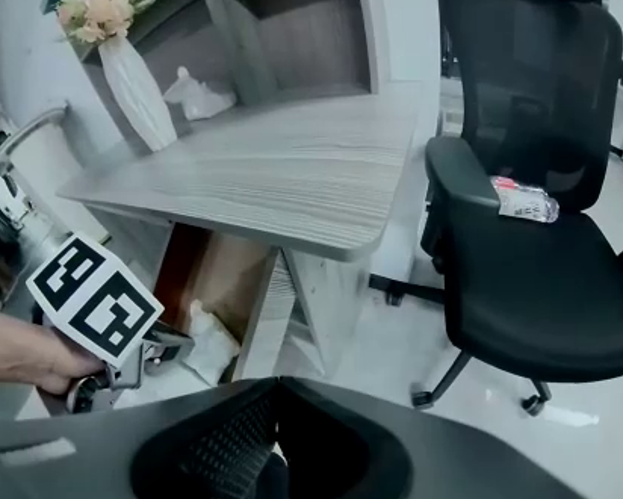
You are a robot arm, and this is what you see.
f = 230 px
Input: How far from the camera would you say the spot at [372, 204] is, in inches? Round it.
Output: Approx. 5 inches.
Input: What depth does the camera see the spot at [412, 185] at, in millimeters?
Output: Approx. 534 millimeters.
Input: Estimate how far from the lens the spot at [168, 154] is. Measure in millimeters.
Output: Approx. 299 millimeters.
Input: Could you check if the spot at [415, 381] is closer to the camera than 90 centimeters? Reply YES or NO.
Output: YES.
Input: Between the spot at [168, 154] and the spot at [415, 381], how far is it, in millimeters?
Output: Approx. 854 millimeters.
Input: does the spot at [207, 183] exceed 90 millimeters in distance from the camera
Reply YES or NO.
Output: YES.
